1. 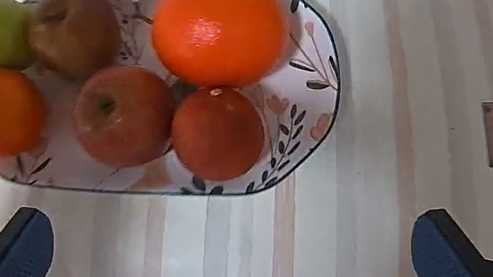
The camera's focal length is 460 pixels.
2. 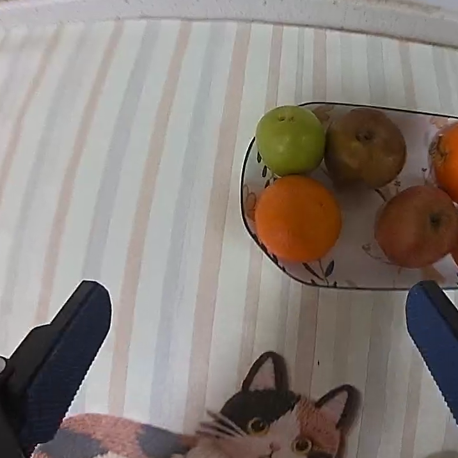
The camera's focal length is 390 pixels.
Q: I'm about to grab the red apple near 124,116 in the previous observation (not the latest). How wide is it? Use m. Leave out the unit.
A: 0.058
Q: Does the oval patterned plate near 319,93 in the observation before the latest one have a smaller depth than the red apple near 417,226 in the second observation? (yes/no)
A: no
